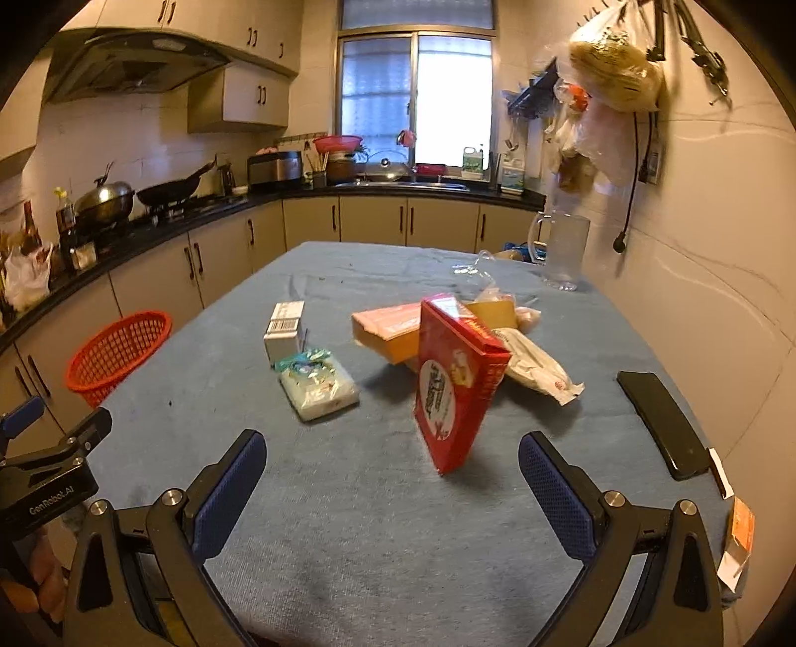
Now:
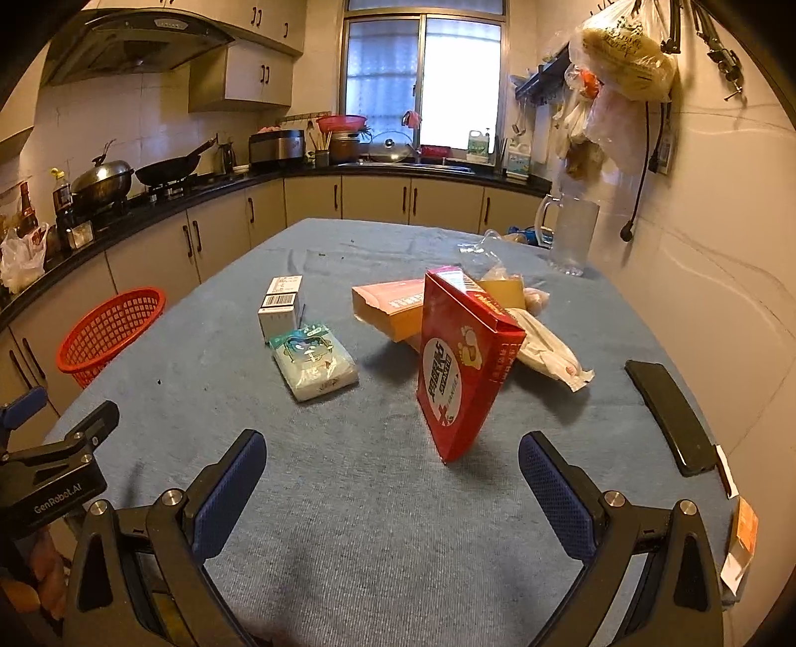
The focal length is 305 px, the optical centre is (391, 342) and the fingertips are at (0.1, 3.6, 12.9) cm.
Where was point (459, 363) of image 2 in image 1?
[452, 383]
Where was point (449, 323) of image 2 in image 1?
[443, 346]
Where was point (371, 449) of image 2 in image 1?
[373, 464]
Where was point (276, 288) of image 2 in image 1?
[279, 314]
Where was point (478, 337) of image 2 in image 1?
[469, 358]
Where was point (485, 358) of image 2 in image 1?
[475, 377]
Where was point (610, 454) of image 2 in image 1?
[602, 463]
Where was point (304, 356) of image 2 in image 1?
[308, 378]
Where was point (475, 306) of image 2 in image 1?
[465, 331]
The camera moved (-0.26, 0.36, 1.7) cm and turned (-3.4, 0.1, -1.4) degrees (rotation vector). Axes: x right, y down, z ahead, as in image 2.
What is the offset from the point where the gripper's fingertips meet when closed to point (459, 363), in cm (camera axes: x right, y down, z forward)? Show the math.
In image 1: (452, 383)
Lens distortion: small
With the camera's turn undone = (452, 383) rotated by (3.4, -0.1, 1.4) degrees = (450, 366)
Disparity in x = 450 - 459 = -9 px, too small to triangulate
Depth by eye ≈ 16.1 cm
Right of the camera = (x - centre x) × depth / focal length = (459 - 391) × 16.1 / 305 = 3.6 cm
Down from the camera = (y - centre y) × depth / focal length = (363 - 342) × 16.1 / 305 = 1.1 cm
Offset = (right, down, depth) - fingertips = (3.6, 1.1, 16.1) - (0.1, 3.6, 12.9) = (3.5, -2.5, 3.2) cm
Would closing now pinch that exact spot? no
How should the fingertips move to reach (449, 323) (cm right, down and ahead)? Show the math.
In image 1: (443, 346)
Lens distortion: small
With the camera's turn undone = (443, 346) rotated by (3.4, -0.1, 1.4) degrees = (443, 329)
Disparity in x = 443 - 449 = -6 px, too small to triangulate
Depth by eye ≈ 16.5 cm
Right of the camera = (x - centre x) × depth / focal length = (449 - 391) × 16.5 / 305 = 3.1 cm
Down from the camera = (y - centre y) × depth / focal length = (323 - 342) × 16.5 / 305 = -1.0 cm
Offset = (right, down, depth) - fingertips = (3.1, -1.0, 16.5) - (0.1, 3.6, 12.9) = (3.0, -4.6, 3.6) cm
Would closing now pinch that exact spot? no
